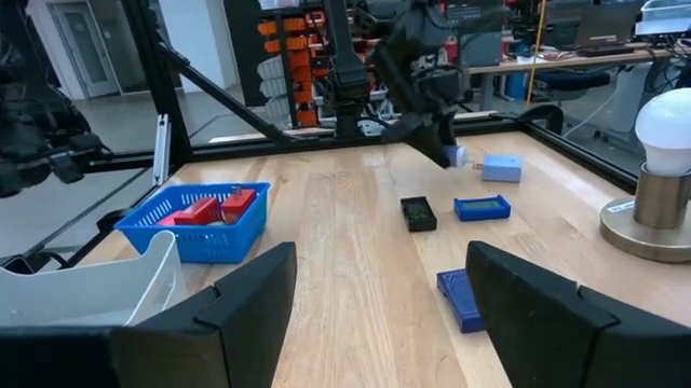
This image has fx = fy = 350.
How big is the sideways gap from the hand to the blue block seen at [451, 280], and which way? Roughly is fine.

right: 3 in

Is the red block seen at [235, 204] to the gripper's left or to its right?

left

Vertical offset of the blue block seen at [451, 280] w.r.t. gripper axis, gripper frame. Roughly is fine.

down: 5 in

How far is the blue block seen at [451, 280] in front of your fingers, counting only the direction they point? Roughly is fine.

~7 in

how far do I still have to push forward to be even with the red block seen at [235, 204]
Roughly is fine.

~11 in

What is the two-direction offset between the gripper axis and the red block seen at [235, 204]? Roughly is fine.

left: 6 in / down: 4 in

